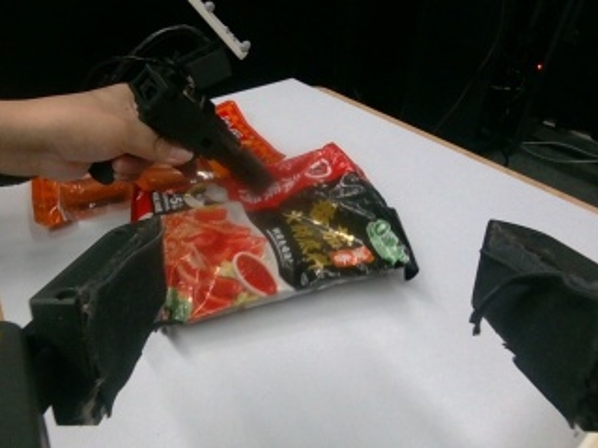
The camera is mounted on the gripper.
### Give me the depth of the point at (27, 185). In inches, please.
Approximately 16.6 in

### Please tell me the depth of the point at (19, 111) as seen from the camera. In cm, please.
Approximately 26.5 cm

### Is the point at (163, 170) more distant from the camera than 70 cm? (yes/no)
No

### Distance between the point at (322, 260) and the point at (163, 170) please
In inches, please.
Approximately 6.4 in

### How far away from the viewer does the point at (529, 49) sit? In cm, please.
Approximately 177.1 cm

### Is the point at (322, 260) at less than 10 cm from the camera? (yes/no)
No

